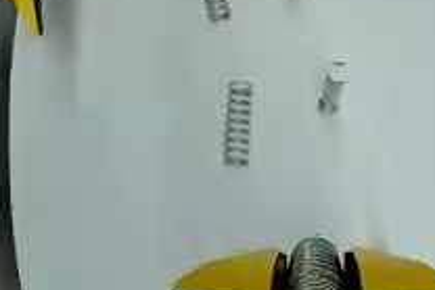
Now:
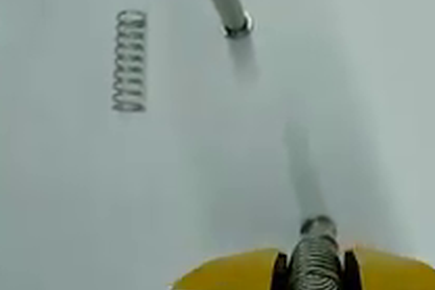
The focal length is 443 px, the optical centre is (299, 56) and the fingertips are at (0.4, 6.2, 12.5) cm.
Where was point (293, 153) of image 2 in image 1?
[369, 212]
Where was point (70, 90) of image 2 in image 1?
[180, 143]
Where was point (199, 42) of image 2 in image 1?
[298, 114]
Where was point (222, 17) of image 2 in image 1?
[320, 96]
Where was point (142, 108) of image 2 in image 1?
[247, 164]
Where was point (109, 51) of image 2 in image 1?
[221, 114]
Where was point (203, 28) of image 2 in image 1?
[301, 103]
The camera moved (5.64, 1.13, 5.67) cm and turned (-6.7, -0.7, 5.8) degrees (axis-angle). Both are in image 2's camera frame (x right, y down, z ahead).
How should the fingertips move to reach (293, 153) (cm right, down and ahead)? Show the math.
Match in image 1: (369, 212)
Lens distortion: large, but it mostly cancels out here
Corrected for the turn = (369, 212) rotated by (6.7, 0.7, -5.8) degrees = (385, 148)
Disparity in x = 385 - 293 = 92 px
Pixels from centre = 385 - 299 = 86 px
Depth = (focal length * move right - pixels from centre * move ahead) / disparity = (443 * 5.64 - 86 * 5.67) / 92 = (2498.52 - 487.62) / 92 = 2010.9 / 92 = 21.9 cm
Right of the camera = (x - centre x) * depth / focal length = (293 - 299) * 21.9 / 443 = -0.3 cm
Down from the camera = (y - centre y) * depth / focal length = (153 - 56) * 21.9 / 443 = 4.8 cm
From the fingertips = (right, down, depth) - fingertips = (-0.3, 4.8, 21.9) - (0.4, 6.2, 12.5) = (-0.7, -1.4, 9.4) cm
If I closed now, would that point be between the fingertips? no
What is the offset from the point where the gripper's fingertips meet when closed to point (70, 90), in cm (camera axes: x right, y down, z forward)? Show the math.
Match in image 1: (180, 143)
Lens distortion: too large to triangulate
Depth ~ 21.8 cm
Right of the camera ~ -12.5 cm
Down from the camera ~ 1.9 cm
From the fingertips = (right, down, depth) - fingertips = (-12.5, 1.9, 21.8) - (0.4, 6.2, 12.5) = (-12.9, -4.3, 9.3) cm
If I closed now, would that point be between the fingertips? no
